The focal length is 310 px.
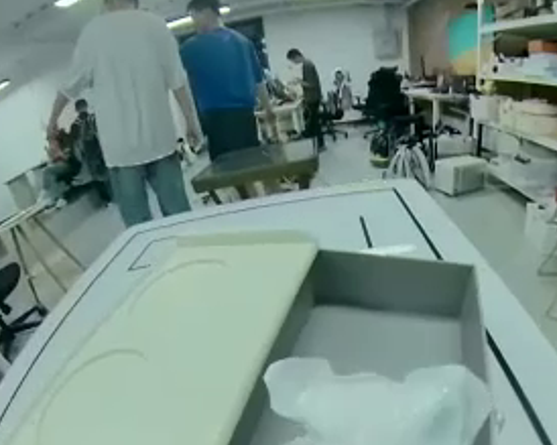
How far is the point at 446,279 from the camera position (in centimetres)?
20.0

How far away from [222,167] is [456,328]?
61.23 inches

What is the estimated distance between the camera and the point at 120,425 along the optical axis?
12.2 cm

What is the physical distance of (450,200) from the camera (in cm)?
228.1

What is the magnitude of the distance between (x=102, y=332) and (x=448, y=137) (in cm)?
313.0

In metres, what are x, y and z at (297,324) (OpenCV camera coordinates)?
(0.013, 0.076, 0.226)

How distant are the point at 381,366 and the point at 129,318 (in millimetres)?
178

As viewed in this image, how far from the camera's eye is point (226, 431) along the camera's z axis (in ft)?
0.367

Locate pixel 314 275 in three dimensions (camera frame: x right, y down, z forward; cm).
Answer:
(2.7, 4.1, 24.3)

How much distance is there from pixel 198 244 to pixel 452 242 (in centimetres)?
28.3

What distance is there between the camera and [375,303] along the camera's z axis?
236 millimetres

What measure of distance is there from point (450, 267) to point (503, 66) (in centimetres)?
269.0

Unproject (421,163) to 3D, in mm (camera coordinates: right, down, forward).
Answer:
(1197, -558, 2510)

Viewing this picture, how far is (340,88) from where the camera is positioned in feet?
14.754

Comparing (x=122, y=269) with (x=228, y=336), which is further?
(x=122, y=269)

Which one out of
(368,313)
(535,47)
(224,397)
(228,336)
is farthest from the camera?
(535,47)

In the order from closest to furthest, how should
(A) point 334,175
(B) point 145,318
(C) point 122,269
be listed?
(B) point 145,318 < (C) point 122,269 < (A) point 334,175

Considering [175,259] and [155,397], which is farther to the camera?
[175,259]

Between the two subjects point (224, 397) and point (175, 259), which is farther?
point (175, 259)

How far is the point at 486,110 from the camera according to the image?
7.116ft

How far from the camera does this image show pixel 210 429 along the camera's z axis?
11.3 centimetres

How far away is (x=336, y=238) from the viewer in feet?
1.336

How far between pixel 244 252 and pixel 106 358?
0.120 metres
